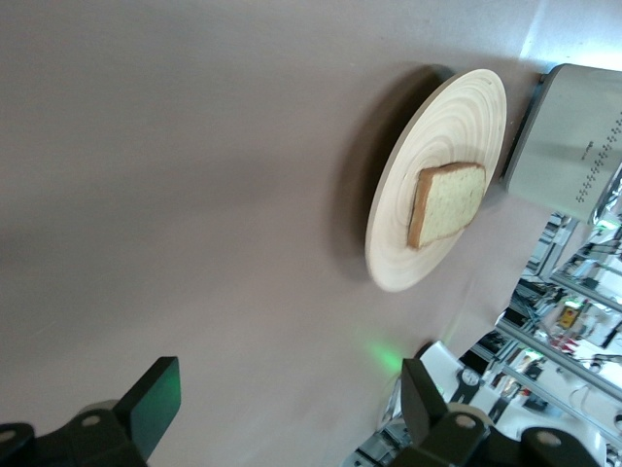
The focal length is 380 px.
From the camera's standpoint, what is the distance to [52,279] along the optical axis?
0.791 feet

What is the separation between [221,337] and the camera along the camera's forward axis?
378mm

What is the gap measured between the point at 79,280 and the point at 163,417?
161 mm

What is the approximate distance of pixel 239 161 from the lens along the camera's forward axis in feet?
0.992

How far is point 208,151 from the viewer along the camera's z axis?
279 millimetres

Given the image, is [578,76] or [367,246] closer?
[367,246]

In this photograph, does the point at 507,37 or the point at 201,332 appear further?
the point at 507,37

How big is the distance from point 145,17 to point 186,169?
9.7 cm

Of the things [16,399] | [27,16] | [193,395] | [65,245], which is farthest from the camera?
[193,395]

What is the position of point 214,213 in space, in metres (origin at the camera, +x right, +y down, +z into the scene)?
(-0.081, -0.020, 0.306)

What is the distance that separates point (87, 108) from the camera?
0.702 feet

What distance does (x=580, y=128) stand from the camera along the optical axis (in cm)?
61.6

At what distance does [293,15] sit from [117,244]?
0.687ft

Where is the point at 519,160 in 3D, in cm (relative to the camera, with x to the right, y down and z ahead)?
(38.0, -14.4, 69.2)

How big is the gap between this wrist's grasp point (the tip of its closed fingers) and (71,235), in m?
0.173

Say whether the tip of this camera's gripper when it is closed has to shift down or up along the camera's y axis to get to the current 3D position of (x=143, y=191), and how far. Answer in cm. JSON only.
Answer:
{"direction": "up", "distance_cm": 9.4}

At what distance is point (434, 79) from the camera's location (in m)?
0.439

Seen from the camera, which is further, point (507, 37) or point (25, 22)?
point (507, 37)

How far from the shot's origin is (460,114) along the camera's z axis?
18.51 inches

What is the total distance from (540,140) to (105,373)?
72.9 cm

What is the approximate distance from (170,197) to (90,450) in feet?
0.672

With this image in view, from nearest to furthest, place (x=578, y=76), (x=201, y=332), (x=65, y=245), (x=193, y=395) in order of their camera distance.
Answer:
(x=65, y=245) → (x=201, y=332) → (x=193, y=395) → (x=578, y=76)

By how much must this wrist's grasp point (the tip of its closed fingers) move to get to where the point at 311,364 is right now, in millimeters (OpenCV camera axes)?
(7, 118, 370)

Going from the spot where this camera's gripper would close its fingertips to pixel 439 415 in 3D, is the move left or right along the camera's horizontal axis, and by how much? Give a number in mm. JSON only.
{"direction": "right", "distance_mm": 48}

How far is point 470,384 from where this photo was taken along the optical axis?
834 millimetres

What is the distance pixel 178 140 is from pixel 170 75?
42 millimetres

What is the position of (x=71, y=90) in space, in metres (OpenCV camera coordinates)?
(-0.133, -0.081, 0.205)
